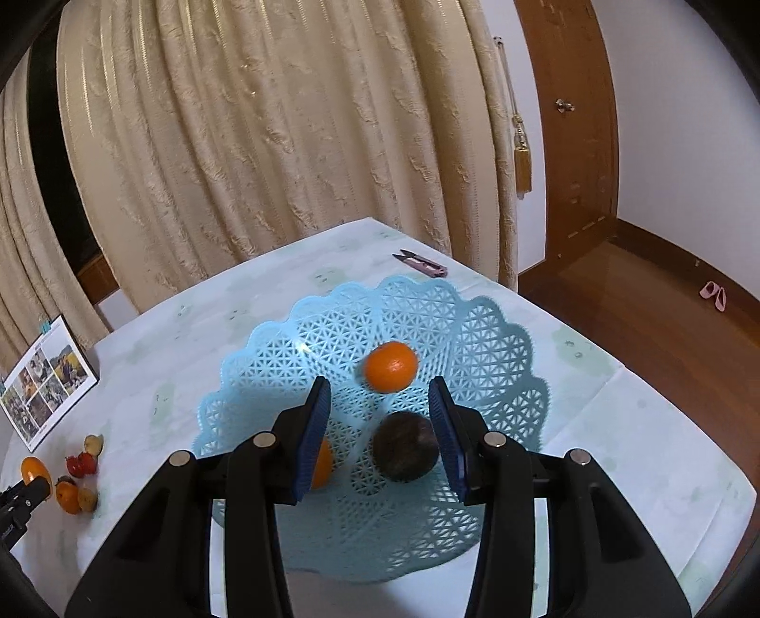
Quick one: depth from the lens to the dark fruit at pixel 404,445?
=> about 14.4 cm
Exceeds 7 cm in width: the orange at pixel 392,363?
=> no
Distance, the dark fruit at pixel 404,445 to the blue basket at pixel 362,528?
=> about 5.5 cm
